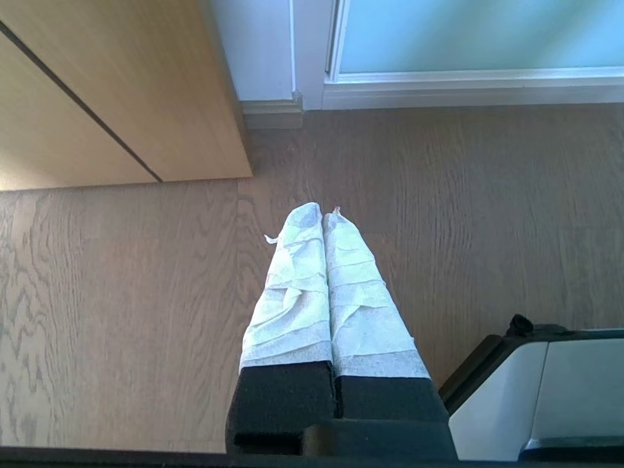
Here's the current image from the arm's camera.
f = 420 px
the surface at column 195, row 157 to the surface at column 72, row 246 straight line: 291mm
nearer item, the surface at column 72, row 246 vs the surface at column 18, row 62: the surface at column 18, row 62
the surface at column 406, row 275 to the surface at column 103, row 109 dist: 530mm
